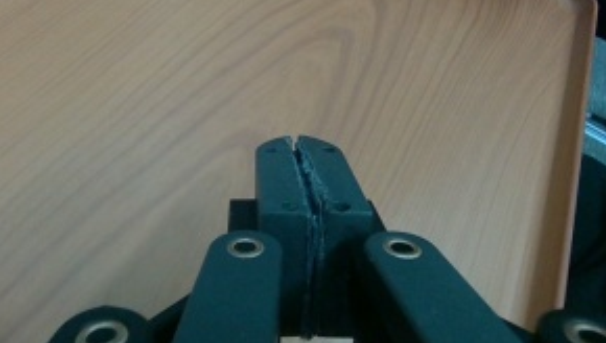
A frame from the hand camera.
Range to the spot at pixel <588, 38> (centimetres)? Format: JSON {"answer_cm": 28.8}
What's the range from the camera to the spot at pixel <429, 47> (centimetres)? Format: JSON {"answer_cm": 24.6}
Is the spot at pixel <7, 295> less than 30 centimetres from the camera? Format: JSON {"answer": true}
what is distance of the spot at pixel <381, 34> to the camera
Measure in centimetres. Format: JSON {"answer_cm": 24.0}
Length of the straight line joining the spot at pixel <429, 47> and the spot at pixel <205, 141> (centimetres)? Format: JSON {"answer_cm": 14.0}
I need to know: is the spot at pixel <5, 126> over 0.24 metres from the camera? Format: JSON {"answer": false}
